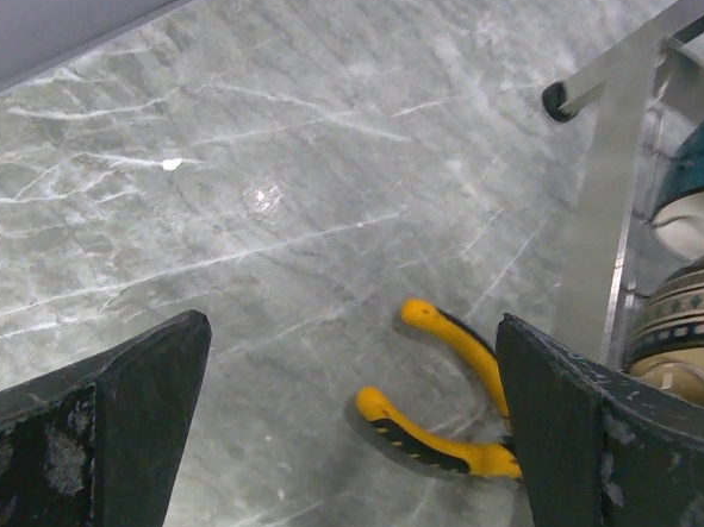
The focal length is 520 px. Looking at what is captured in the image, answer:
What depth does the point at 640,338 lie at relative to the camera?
199 millimetres

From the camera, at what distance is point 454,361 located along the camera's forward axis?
0.791ft

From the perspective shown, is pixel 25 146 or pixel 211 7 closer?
pixel 25 146

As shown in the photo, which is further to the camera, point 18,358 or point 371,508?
point 371,508

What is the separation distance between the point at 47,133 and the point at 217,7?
0.308 ft

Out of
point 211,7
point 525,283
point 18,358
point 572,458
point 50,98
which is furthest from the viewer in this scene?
point 525,283

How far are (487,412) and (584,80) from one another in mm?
186

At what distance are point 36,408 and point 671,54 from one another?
267 millimetres

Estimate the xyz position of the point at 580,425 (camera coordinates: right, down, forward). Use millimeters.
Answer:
(40, 28, 87)

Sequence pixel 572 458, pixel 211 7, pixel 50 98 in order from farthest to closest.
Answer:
pixel 211 7
pixel 50 98
pixel 572 458

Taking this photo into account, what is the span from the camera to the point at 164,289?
0.668ft

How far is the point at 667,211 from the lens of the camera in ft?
0.728

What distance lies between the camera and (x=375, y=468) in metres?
0.218

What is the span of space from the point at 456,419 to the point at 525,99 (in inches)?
7.17

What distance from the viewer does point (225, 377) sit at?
0.205 metres

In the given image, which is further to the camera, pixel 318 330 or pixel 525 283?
pixel 525 283

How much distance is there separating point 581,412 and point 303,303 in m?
0.148

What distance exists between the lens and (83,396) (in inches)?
3.44

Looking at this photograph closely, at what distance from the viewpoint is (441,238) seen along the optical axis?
9.92 inches

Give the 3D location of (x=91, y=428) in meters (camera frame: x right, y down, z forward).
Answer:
(-0.044, 0.028, 0.089)

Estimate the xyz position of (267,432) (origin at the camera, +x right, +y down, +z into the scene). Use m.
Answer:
(-0.033, 0.067, 0.206)

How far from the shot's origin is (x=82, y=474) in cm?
8.7

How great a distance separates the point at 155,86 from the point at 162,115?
0.014 metres
